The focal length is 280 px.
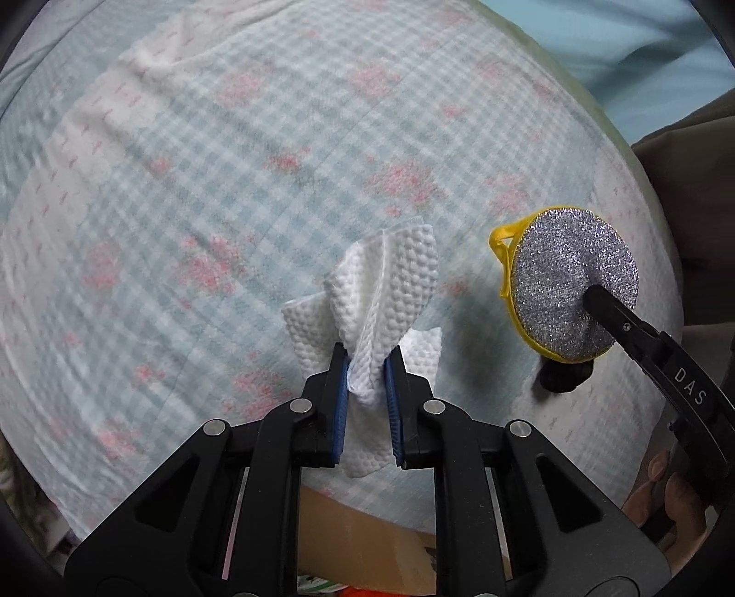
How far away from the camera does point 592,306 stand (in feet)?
0.421

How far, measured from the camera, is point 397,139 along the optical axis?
0.214 meters

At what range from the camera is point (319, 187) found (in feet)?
0.648

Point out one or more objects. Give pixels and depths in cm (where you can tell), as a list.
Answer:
- white textured cloth (387, 285): 10.5 cm
- checked bedspread (206, 184): 17.9 cm
- cardboard box (358, 532)

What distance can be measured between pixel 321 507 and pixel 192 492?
0.654ft

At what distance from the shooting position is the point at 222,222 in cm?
18.1

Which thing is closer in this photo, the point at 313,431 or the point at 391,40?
the point at 313,431

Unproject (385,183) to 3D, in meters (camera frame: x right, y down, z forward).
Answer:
(0.014, -0.076, 0.209)

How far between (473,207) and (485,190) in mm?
24

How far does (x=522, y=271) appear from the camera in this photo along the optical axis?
0.495 feet

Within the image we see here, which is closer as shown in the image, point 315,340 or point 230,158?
point 315,340

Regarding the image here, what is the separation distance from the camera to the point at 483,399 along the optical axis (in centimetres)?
21.9

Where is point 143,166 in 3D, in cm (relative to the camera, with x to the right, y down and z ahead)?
(-18.7, -9.6, 16.6)

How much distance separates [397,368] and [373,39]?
1.019 ft

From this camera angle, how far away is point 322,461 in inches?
2.50

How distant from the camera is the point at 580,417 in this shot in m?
0.246

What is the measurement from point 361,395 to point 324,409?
31mm

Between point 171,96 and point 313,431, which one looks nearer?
point 313,431
